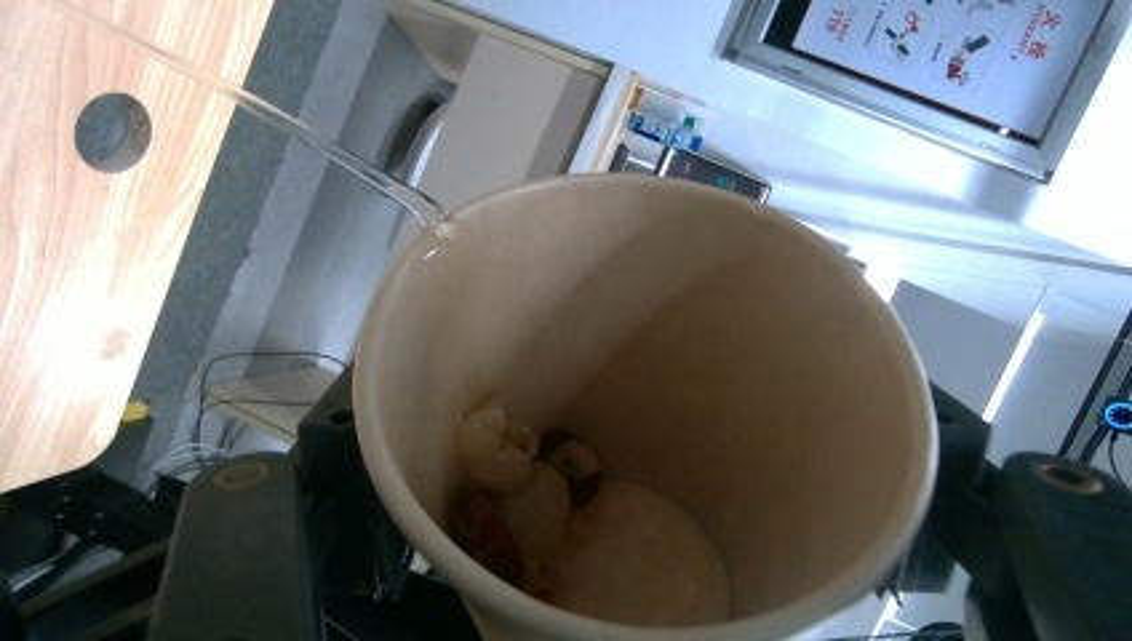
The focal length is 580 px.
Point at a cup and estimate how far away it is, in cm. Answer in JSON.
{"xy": [631, 303], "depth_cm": 12.1}
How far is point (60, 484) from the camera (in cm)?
126.2
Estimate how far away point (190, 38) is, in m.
0.375
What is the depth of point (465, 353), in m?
0.101
